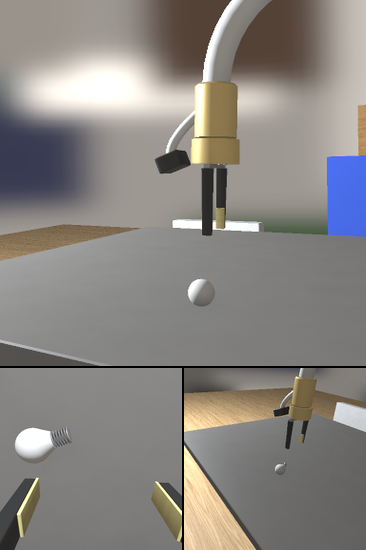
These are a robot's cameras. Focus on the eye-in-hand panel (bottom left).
Query: How much should the hand move in the plane perpendicular to the gripper's axis to point right at the bulb in cm? Roughly is fine. Digits only. Positive means right and up.
Result: [-5, +1]
Query: Is the gripper going to be short of the bulb even after moving 15 centimetres in the direction it points?
Result: no
